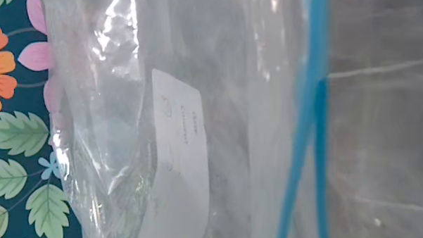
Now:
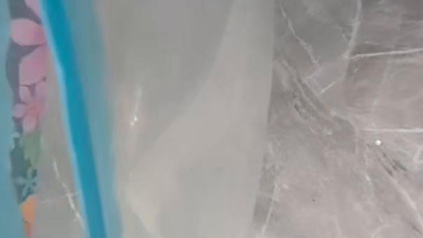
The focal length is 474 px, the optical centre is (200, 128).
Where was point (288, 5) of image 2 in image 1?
[226, 3]
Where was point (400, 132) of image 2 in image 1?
[410, 213]
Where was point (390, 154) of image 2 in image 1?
out of view
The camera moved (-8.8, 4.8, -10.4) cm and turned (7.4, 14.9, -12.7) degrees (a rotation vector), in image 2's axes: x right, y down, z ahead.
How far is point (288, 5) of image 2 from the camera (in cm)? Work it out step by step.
Same point in image 1: (226, 3)
Lens distortion: small, but non-square pixels can throw off triangulation
Estimated depth ~ 29.9 cm
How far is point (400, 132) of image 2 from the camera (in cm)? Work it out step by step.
Same point in image 1: (410, 213)
Lens distortion: small, but non-square pixels can throw off triangulation
Estimated depth ~ 24.6 cm
